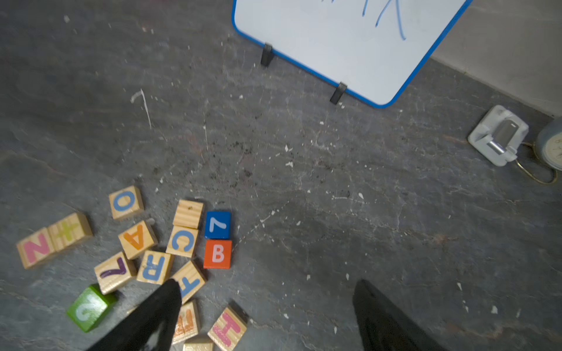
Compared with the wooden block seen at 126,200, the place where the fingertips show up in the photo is lower.
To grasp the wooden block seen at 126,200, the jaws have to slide left.
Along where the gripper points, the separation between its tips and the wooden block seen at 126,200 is 13.7 cm.
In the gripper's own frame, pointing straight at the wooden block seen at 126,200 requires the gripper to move down.
